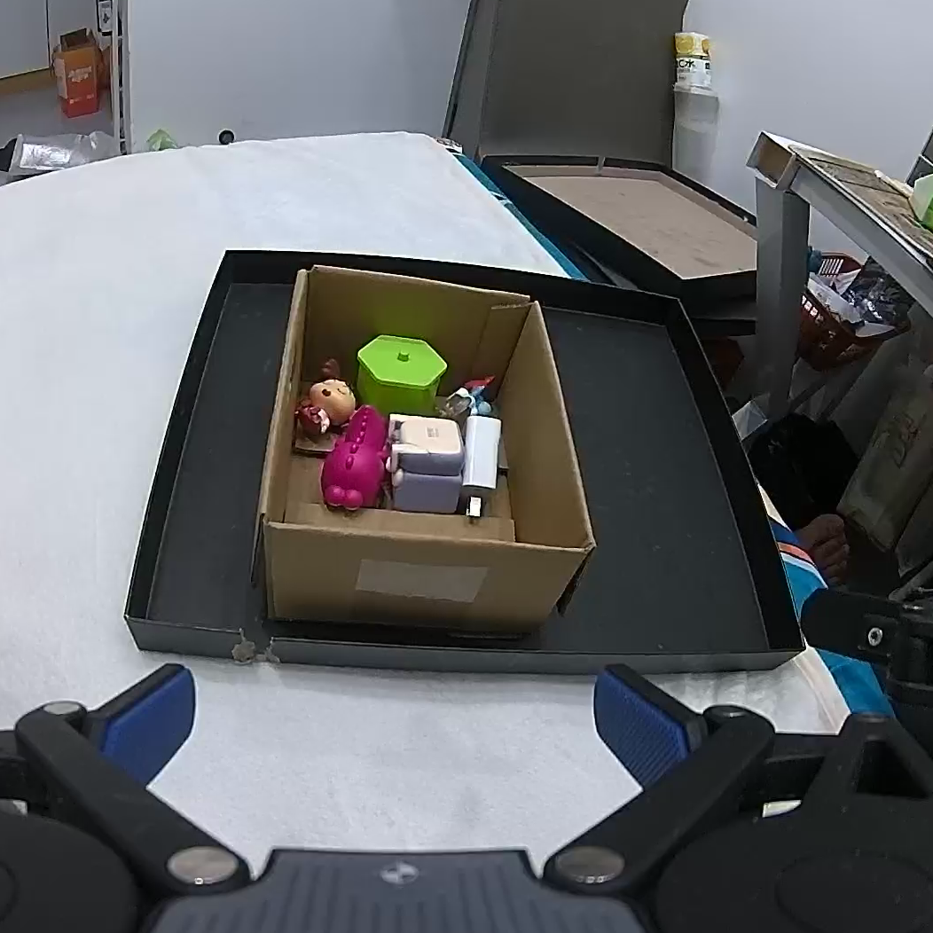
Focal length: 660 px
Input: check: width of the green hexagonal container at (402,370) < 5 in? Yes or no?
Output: yes
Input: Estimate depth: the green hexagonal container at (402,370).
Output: That's 15.7 in.
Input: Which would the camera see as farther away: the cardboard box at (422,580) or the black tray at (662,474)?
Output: The black tray, by depth.
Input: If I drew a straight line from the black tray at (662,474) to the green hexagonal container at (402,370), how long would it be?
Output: Looks like 8.3 in.
